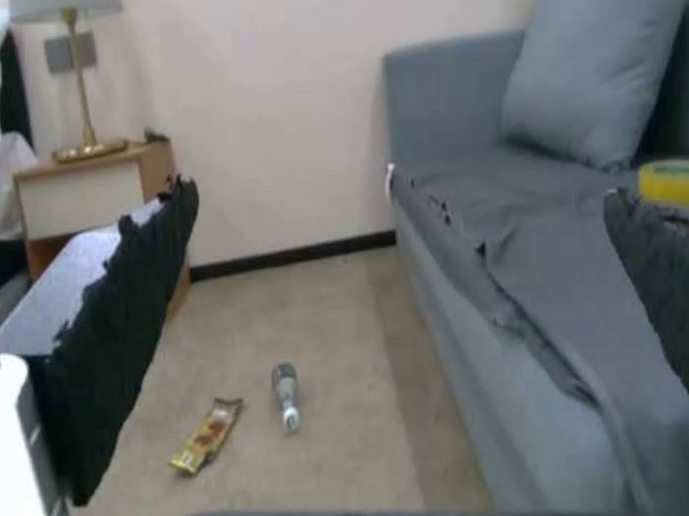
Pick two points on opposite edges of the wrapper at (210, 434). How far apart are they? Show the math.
True size ~ 20.1 cm
Edge pixels: (182, 473), (237, 398)
Size in pixels = sqrt((237 - 182)**2 + (473 - 398)**2) = 93 px
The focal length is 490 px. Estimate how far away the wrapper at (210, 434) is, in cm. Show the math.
Distance = focal length * true size / size in pixels = 490 * 20.1 / 93 = 105.9 cm
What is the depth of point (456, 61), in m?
1.72
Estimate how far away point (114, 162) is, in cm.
151.0
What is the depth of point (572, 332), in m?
0.54
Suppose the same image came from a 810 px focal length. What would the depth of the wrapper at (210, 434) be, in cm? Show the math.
Distance = focal length * true size / size in pixels = 810 * 20.1 / 93 = 175.1 cm
